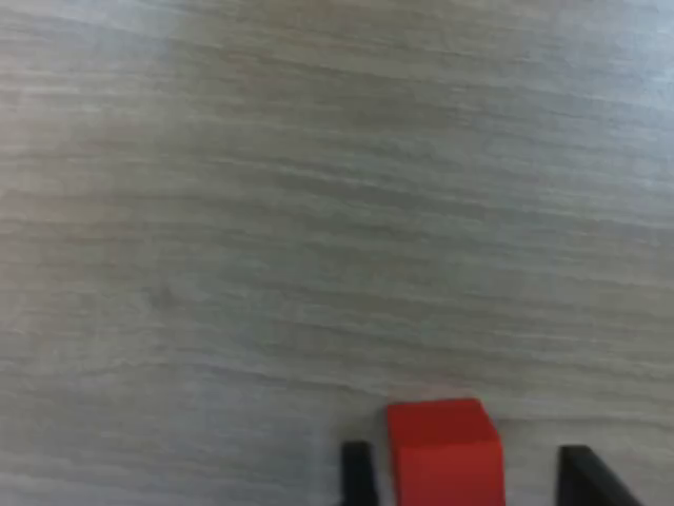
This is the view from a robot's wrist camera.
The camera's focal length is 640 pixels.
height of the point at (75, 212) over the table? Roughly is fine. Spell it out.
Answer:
zero centimetres
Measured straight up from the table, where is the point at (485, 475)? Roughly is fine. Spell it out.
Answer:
three centimetres
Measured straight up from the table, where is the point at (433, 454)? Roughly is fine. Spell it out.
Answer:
three centimetres
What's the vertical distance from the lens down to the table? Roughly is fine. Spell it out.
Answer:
seventeen centimetres
